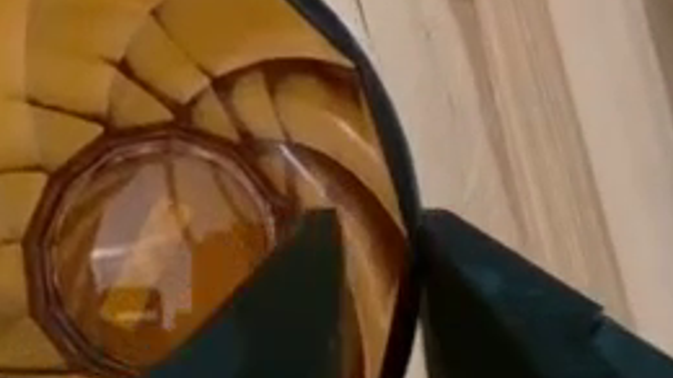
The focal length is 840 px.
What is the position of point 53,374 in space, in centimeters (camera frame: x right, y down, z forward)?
(-4.1, 2.6, 12.3)

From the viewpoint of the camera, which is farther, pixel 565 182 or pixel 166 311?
pixel 565 182

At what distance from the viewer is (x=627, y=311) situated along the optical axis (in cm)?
21.9

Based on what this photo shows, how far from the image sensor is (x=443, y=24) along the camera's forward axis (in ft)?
0.727

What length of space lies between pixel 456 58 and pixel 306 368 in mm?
164

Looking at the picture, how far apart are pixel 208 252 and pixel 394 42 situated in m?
0.110

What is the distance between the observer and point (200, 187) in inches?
5.01

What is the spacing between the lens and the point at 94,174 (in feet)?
0.417

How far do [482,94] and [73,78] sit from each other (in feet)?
0.409

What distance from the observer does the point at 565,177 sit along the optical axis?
220mm

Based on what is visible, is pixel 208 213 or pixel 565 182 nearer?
pixel 208 213

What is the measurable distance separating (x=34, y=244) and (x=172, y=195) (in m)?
0.021

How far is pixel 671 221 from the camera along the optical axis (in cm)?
22.1

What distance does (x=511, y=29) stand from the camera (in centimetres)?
22.3

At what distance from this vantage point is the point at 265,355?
0.070 metres

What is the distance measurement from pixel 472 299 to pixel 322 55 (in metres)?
0.050

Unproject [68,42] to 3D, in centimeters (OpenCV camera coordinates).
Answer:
(-3.9, -2.2, 12.1)

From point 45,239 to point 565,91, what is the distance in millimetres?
146

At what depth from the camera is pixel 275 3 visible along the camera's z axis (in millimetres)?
118

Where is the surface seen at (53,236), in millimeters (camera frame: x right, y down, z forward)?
(-42, 7, 126)
